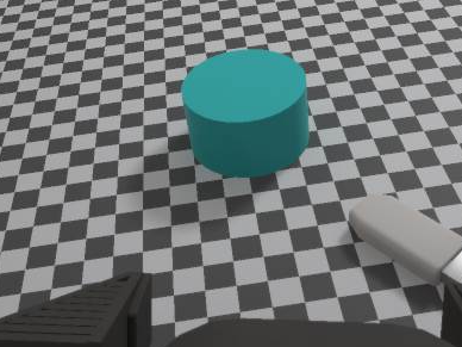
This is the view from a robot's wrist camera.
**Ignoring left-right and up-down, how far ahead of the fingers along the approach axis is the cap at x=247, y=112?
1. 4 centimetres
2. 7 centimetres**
2

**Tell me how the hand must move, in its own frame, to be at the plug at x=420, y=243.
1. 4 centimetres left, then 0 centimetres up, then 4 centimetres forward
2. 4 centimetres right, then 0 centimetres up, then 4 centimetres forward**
2

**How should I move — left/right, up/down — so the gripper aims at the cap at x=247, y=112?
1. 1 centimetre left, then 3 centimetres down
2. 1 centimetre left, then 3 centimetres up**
2

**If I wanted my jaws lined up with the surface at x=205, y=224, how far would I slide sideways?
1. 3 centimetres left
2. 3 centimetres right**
1

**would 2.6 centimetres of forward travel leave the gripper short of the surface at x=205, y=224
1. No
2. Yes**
2

